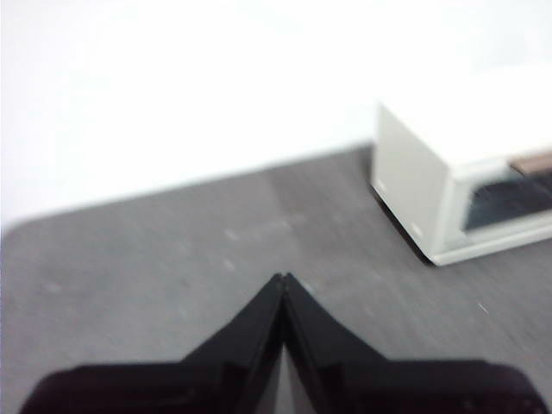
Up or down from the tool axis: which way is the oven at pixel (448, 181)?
Down.
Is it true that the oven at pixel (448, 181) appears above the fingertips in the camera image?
Yes.
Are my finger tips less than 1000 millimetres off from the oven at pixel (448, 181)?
Yes.
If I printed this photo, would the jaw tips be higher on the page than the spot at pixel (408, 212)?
No.
